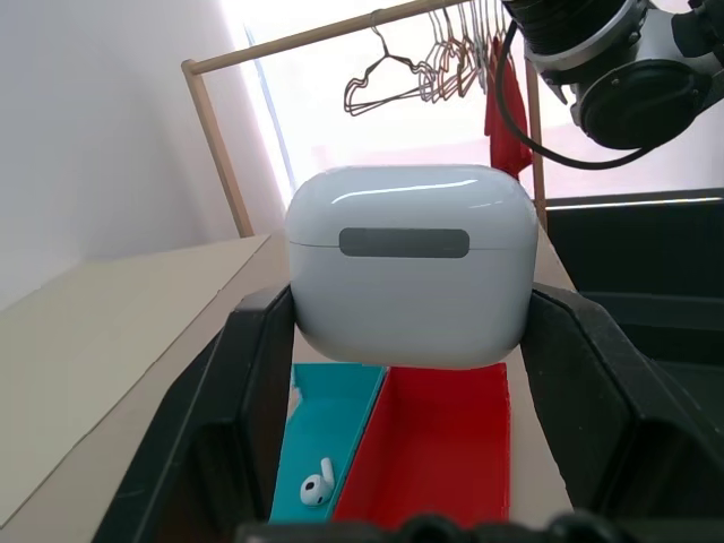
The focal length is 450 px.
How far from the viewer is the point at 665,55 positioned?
23.7cm

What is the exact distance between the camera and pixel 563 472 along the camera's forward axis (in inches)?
2.98

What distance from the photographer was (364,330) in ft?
0.312

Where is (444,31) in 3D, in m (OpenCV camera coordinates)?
(0.183, -0.546, 0.995)

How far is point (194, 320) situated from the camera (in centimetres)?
53.5

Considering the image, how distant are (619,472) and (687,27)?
27.0 centimetres

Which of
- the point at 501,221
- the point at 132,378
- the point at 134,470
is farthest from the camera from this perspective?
the point at 132,378

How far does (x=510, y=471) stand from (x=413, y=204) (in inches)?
8.05

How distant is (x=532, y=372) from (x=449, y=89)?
110.3 centimetres

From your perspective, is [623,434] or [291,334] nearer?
[623,434]

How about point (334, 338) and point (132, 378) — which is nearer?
point (334, 338)

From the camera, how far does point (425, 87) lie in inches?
43.39

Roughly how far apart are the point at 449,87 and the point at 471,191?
1.109 meters

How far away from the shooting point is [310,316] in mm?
96

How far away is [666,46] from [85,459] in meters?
0.476

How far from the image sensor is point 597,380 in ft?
0.215

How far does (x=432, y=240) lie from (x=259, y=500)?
5.3cm

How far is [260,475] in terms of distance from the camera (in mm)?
68

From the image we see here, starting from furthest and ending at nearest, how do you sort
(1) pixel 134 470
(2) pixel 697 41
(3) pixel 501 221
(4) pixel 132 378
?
(4) pixel 132 378 → (2) pixel 697 41 → (3) pixel 501 221 → (1) pixel 134 470

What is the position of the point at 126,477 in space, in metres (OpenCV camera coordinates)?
(-0.031, 0.027, 0.058)

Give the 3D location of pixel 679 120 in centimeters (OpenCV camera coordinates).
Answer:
(17.9, -8.7, 24.9)

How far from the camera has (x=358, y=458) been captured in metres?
0.238
